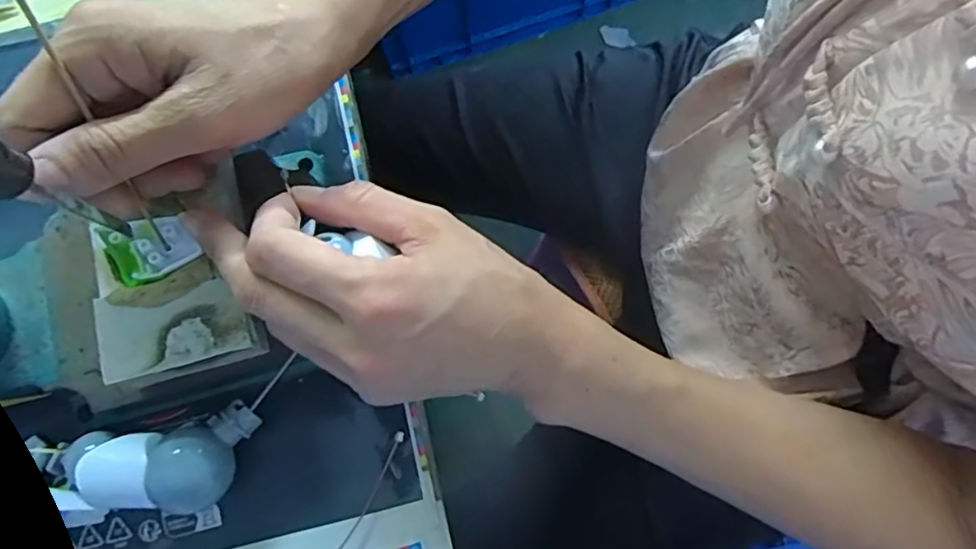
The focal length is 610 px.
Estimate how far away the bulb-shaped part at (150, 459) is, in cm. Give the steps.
Opposite edges: (63, 465), (262, 421)
Physical size ≈ 9.2 cm
Apparent size = √((262 − 63)² + (465 − 421)²) = 204 px
Distance = focal length × physical size ÷ apparent size = 610 × 9.2 ÷ 204 = 27.5 cm
